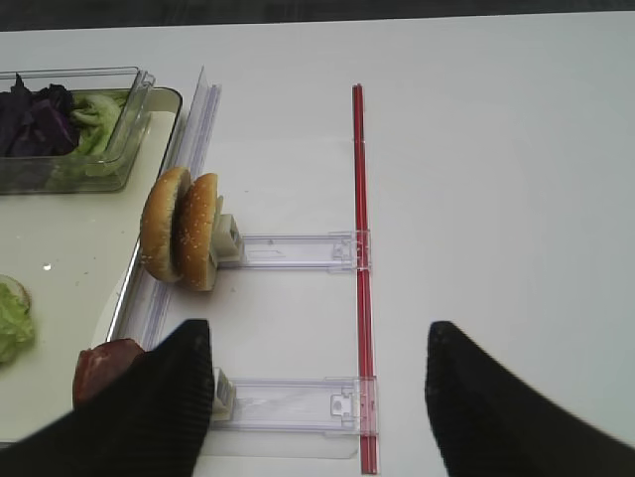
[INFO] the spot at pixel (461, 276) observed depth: 15.5 in.
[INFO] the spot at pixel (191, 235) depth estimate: 13.4 in.
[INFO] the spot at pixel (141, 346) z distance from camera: 14.5 in.
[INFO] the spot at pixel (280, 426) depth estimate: 12.9 in.
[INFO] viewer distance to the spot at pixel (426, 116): 20.3 in.
